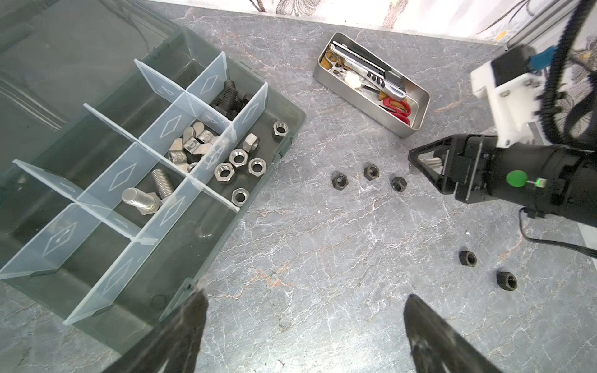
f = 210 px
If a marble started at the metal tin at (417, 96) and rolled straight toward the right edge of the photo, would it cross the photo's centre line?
no
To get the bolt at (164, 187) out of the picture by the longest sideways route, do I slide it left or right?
right
